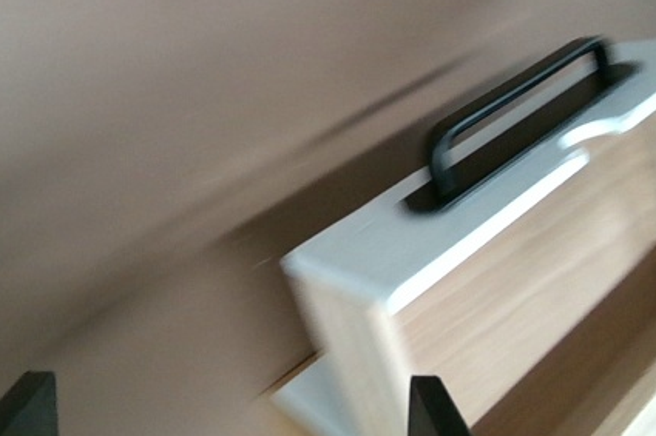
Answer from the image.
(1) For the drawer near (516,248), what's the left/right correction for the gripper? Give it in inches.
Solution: 6.9 right
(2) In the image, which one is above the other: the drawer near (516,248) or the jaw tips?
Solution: the drawer near (516,248)
